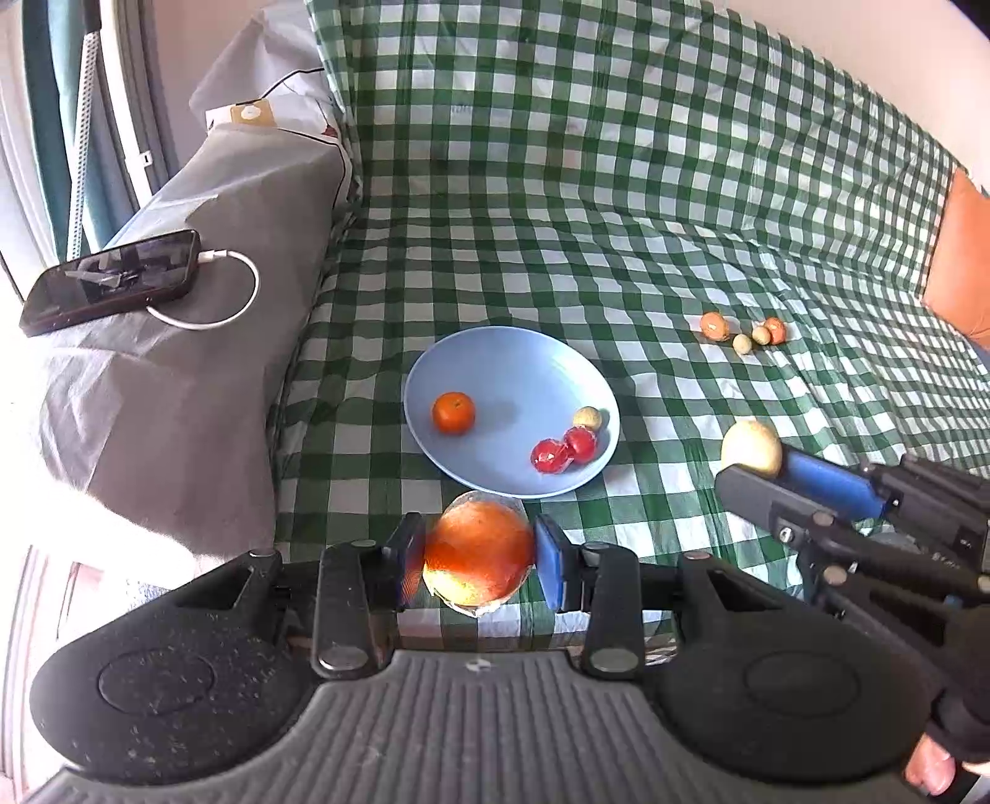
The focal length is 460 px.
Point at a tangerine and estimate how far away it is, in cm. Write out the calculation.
Pixel: (453, 412)
Opposite edges: (430, 413), (475, 413)
Span in the image = 475 - 430 = 45 px
Actual span ≈ 3.9 cm
Depth = focal length × actual span / span in the image = 460 × 3.9 / 45 = 39.9 cm
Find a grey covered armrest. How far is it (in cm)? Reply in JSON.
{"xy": [185, 308], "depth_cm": 26.9}
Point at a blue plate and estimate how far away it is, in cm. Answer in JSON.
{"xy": [495, 365], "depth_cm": 46.0}
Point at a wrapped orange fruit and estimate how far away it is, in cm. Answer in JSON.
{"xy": [477, 560], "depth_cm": 12.6}
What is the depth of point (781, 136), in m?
0.600
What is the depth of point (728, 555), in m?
0.362
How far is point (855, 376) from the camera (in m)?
0.542
